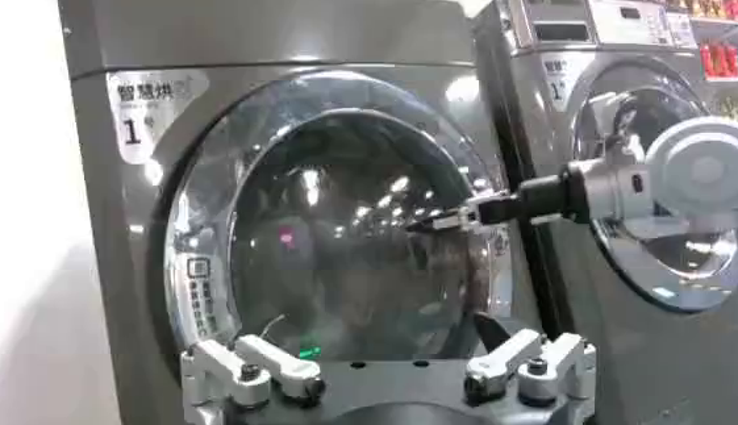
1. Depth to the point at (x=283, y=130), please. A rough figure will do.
approx. 57 cm
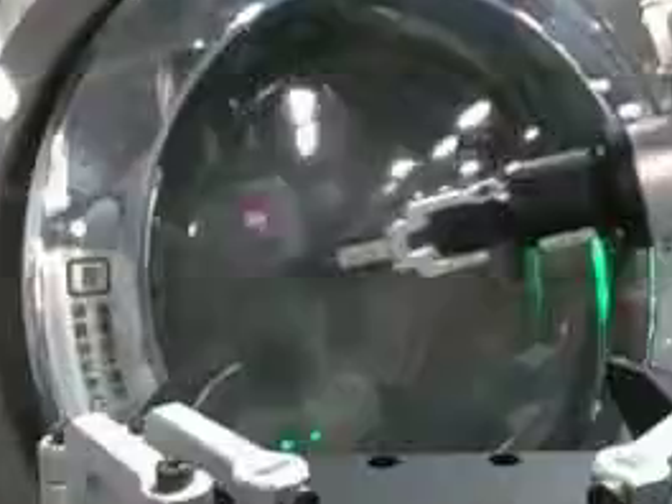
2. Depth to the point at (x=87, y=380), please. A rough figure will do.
approx. 51 cm
